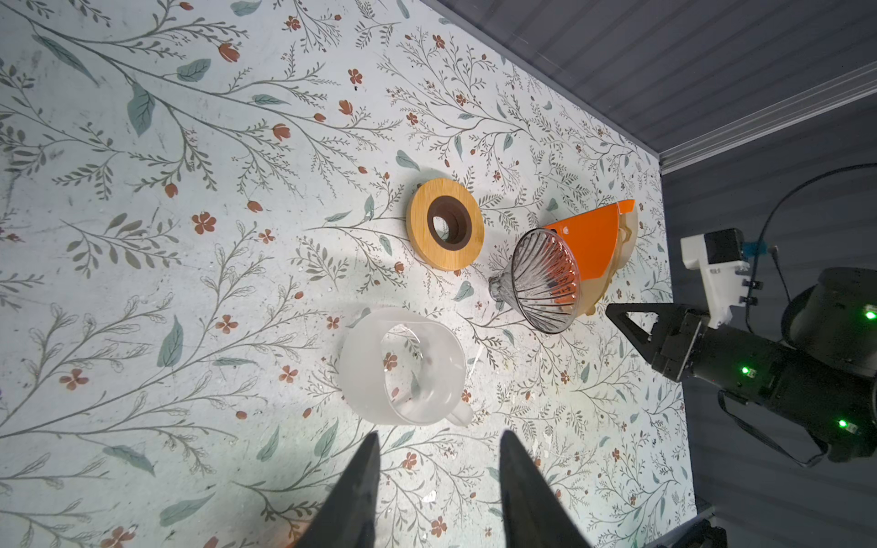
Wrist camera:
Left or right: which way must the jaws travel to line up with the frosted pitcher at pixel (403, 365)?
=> Left, that's it.
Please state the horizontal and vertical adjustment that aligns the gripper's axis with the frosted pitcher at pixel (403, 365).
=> Go 3.4 centimetres left and 13.9 centimetres down.
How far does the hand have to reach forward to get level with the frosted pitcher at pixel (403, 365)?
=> That'd be 19.1 centimetres.
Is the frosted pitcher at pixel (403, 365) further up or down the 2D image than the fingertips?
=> In the 2D image, the frosted pitcher at pixel (403, 365) appears further up.
